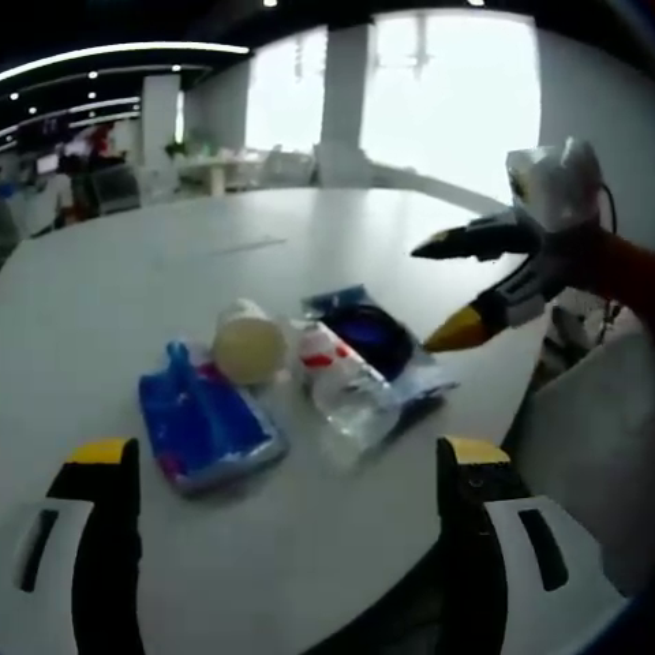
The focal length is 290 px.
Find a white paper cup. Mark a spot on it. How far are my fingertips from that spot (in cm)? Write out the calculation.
Where the fingertips would meet: at (280, 431), depth: about 12.4 cm
White paper cup: at (249, 351), depth: about 26.8 cm
Ahead = object depth - fingertip depth = 26.8 - 12.4 = 14.4 cm
Right of the fingertips: about -3.2 cm
Down from the fingertips: about -2.2 cm
Straight-line distance = sqrt(ahead^2 + right^2 + down^2) = sqrt(14.4^2 + (-3.2)^2 + (-2.2)^2) = 14.9 cm
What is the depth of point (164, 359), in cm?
31.0
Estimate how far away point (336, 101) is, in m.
2.497
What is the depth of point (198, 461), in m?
0.187
